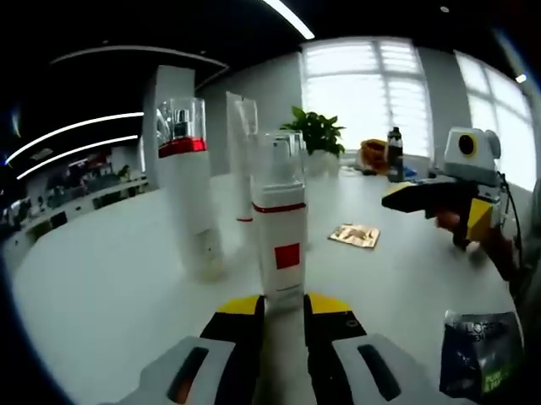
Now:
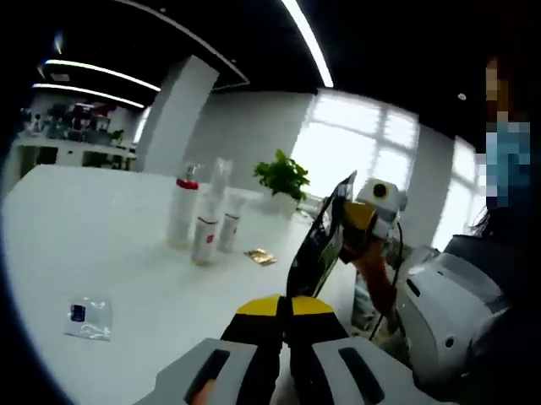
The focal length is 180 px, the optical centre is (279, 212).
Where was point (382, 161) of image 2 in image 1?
[395, 93]
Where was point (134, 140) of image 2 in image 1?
[142, 168]
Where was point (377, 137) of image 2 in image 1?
[380, 71]
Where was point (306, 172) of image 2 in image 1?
[333, 120]
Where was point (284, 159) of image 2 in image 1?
[304, 116]
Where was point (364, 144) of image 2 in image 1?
[371, 81]
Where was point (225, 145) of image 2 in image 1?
hidden
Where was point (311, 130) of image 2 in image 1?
[312, 86]
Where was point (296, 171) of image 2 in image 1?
[322, 125]
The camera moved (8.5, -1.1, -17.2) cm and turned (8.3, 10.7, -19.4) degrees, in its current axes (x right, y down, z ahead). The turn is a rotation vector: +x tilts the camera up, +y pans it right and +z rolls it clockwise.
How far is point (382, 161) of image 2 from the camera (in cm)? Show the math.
Match in image 1: (395, 93)
Lens distortion: too large to triangulate
Estimated depth ~ 208.8 cm
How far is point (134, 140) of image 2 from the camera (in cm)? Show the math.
Match in image 1: (142, 168)
Lens distortion: too large to triangulate
Estimated depth ~ 329.7 cm
